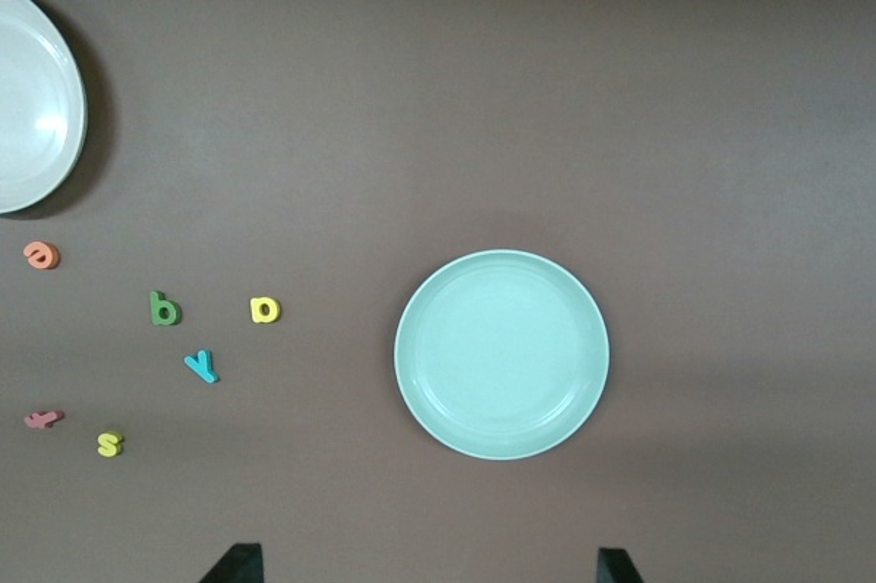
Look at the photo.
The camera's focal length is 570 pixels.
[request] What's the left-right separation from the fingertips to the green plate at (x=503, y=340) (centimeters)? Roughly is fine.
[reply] 4 centimeters right
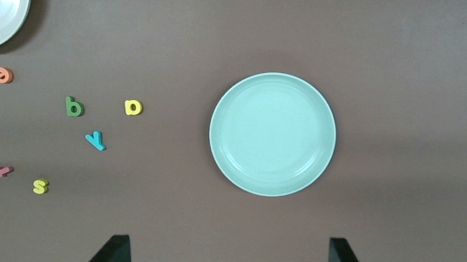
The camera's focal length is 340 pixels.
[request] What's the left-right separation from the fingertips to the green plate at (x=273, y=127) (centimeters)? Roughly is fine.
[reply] 4 centimeters right
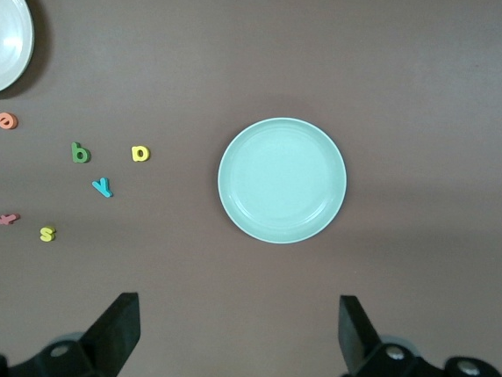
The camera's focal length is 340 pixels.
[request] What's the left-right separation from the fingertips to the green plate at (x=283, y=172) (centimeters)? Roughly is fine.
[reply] 4 centimeters right
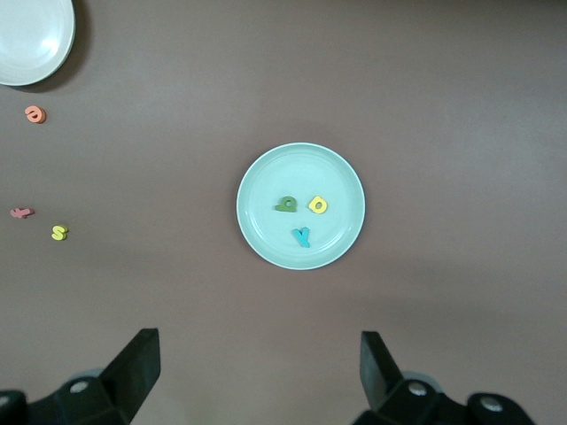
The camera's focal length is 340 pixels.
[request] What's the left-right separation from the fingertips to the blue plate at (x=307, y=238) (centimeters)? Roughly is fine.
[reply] 5 centimeters right
